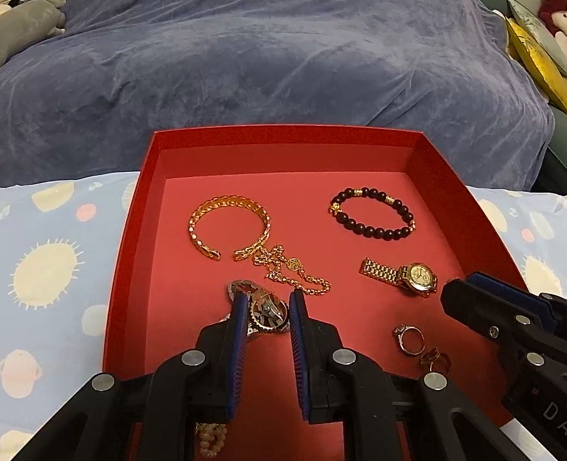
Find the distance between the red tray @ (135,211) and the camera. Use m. Roughly 0.162 m.
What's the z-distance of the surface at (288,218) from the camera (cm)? Roughly 22.7 cm.
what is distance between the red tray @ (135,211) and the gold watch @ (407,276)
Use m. Roughly 0.178 m.
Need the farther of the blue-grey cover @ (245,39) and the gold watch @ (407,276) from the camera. The blue-grey cover.
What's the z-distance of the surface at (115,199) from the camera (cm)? Roughly 22.3 cm.
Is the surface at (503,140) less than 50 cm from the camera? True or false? False.
